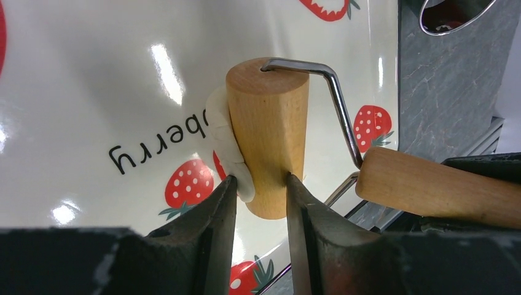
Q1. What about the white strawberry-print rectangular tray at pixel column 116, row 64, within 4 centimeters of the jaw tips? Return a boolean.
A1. false

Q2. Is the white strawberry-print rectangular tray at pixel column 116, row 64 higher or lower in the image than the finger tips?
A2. higher

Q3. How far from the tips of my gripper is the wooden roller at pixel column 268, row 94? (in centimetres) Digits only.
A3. 5.5

